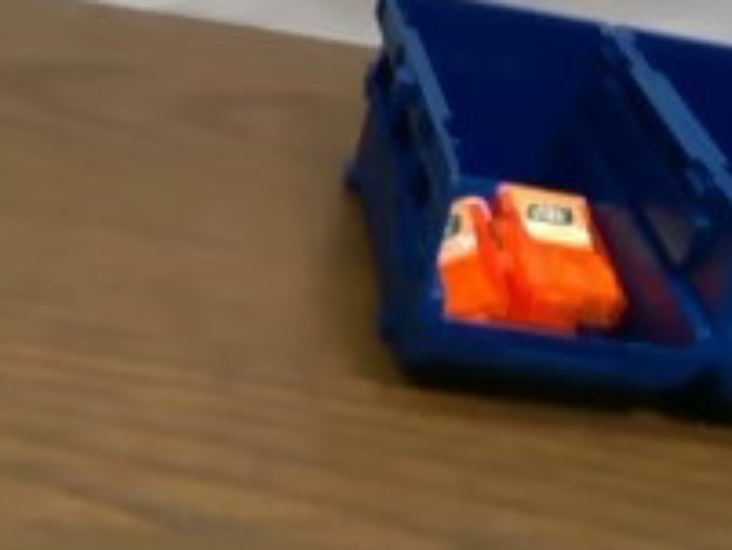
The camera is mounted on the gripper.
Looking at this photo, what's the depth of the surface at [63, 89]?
51.8 cm
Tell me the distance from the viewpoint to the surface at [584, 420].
41.7 cm
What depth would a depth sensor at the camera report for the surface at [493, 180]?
53.0 cm
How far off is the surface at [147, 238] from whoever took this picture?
43.9 cm
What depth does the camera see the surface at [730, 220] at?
38.9 cm
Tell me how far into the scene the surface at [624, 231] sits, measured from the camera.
43.5 cm
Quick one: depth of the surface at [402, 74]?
41.8 cm
